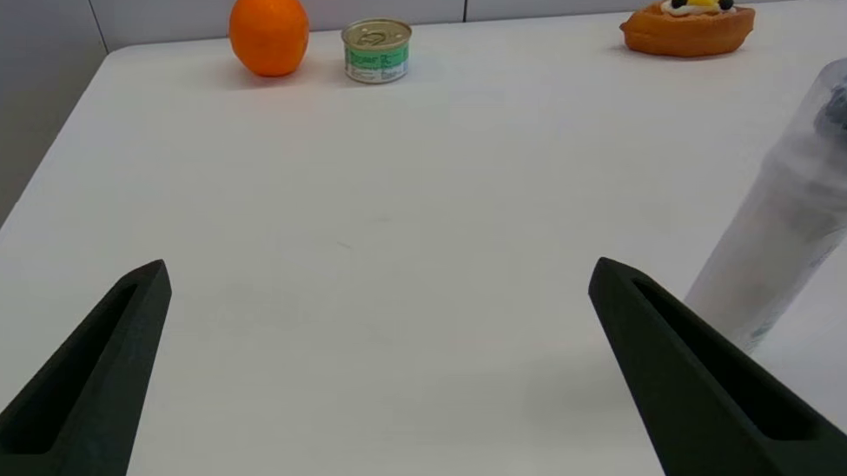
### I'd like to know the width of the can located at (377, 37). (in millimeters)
About 58 millimeters.

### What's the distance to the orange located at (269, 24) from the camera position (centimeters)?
Looks like 49.9 centimeters.

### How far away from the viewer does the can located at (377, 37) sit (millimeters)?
517 millimeters from the camera.

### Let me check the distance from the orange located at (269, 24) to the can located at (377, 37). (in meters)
0.099 meters

